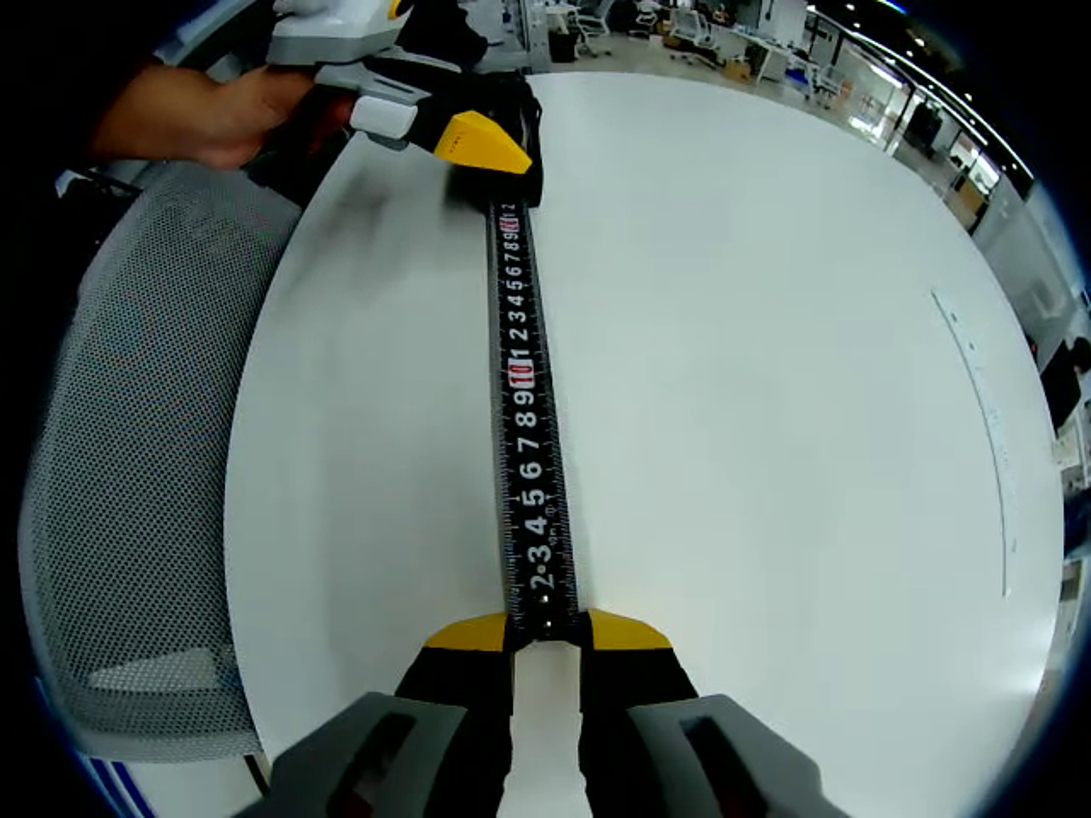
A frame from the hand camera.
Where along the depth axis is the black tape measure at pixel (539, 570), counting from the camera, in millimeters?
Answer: ~109 millimeters
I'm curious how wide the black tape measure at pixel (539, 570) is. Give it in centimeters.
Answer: ~2.2 centimeters
